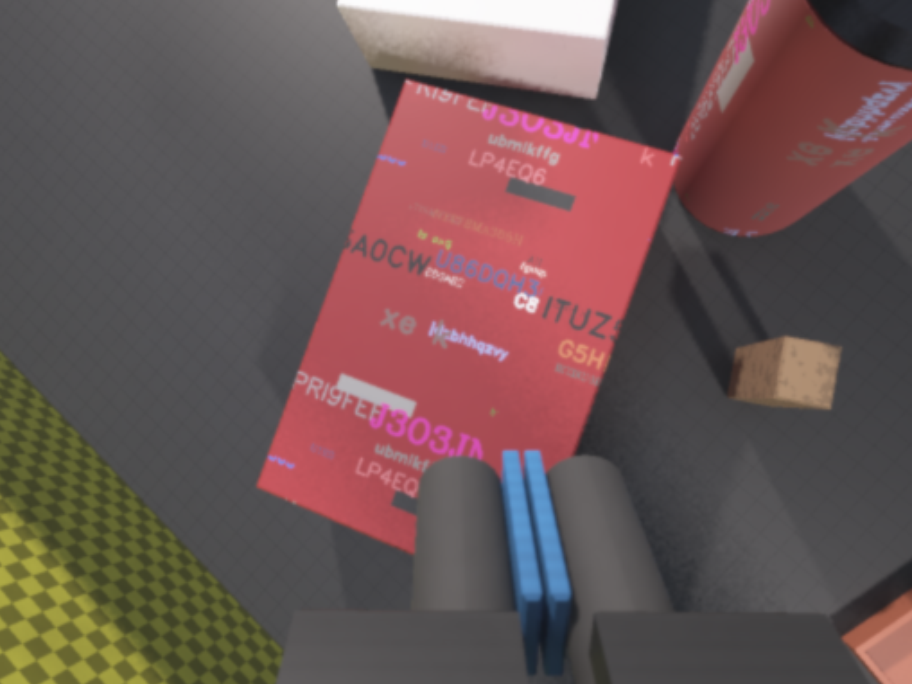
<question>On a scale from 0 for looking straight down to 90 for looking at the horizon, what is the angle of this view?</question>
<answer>9 deg</answer>
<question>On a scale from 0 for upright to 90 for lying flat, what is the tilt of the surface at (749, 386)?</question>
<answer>0 deg</answer>
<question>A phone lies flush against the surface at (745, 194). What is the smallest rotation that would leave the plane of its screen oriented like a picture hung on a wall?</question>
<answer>0 deg</answer>
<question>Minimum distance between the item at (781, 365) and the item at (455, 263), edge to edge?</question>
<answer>4.5 centimetres</answer>
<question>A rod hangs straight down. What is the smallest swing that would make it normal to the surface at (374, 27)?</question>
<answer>90 deg</answer>
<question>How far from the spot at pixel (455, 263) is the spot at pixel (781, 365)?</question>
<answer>10.0 centimetres</answer>
